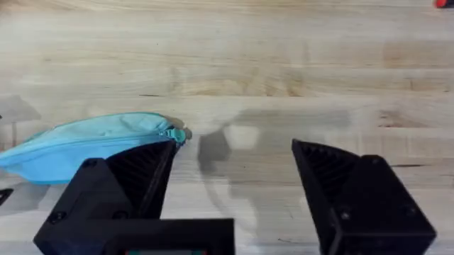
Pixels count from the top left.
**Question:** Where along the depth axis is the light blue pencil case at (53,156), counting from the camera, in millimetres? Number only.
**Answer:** 330

